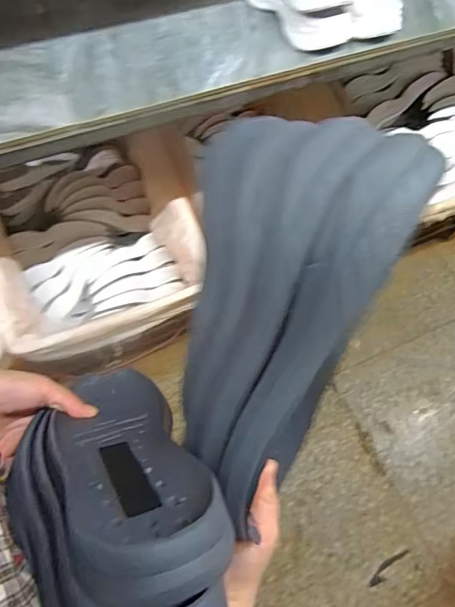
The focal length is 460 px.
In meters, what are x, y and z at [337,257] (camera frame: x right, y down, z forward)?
(0.054, -0.023, 0.230)

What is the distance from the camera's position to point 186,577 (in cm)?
22.4

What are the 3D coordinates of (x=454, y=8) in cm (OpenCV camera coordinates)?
(39.8, -52.1, 80.9)

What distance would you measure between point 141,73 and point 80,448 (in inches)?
21.48

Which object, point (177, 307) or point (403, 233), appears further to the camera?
point (177, 307)

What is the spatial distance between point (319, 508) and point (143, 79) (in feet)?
3.828

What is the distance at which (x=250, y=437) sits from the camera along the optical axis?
0.270 m

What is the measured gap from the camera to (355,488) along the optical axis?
4.397 ft

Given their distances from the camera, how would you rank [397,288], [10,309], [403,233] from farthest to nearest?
1. [397,288]
2. [10,309]
3. [403,233]

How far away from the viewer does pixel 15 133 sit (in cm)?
59.4

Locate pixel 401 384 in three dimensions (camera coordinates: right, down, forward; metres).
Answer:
(0.546, 0.254, 1.493)

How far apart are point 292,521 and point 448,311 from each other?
0.880 m

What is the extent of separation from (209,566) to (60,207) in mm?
1105

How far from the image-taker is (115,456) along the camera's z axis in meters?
0.362

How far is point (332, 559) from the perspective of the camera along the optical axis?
49.39 inches

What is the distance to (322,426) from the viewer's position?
1.401 meters

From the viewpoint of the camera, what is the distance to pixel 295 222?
0.250 metres

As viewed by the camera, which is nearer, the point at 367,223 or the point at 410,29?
the point at 367,223

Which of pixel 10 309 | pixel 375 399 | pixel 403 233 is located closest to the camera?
pixel 403 233

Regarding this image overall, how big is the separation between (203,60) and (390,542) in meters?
1.270

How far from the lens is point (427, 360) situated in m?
1.535

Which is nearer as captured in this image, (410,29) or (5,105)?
(5,105)

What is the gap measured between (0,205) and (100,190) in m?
0.260
